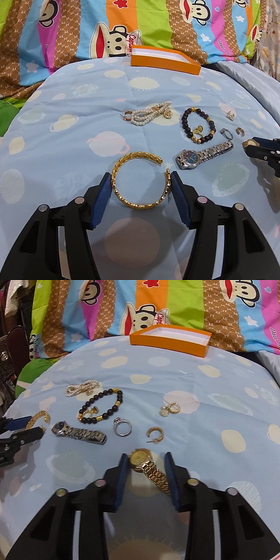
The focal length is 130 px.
distance from camera to the gold-faced metal watch @ x=143, y=463 ... 116 millimetres
point x=80, y=466 observed depth ... 127 millimetres
camera depth of point x=199, y=464 ... 114 millimetres
point x=92, y=468 distance from lens ... 124 millimetres
d(the gold-faced metal watch @ x=143, y=463, point x=190, y=380) ... 156 millimetres
point x=44, y=441 depth ... 155 millimetres
